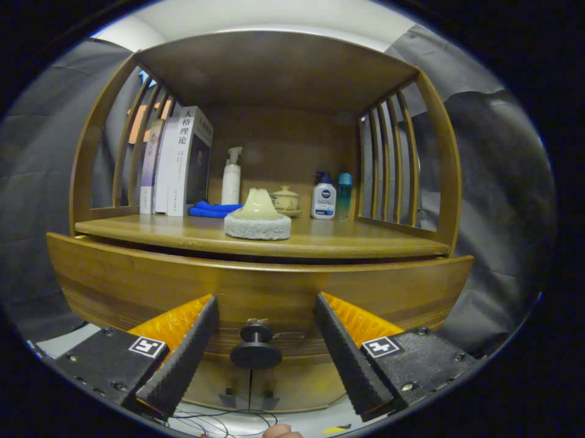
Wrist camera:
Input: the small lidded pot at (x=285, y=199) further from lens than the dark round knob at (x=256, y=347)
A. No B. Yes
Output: B.
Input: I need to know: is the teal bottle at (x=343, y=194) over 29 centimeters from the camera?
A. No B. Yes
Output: B.
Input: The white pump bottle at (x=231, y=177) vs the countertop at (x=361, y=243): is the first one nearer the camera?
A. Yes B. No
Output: B.
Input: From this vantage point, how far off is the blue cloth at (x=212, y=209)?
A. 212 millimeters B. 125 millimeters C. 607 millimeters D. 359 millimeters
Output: D.
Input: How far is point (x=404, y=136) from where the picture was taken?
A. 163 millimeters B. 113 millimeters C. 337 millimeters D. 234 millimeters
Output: C.
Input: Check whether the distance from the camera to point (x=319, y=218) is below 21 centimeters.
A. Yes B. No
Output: B.
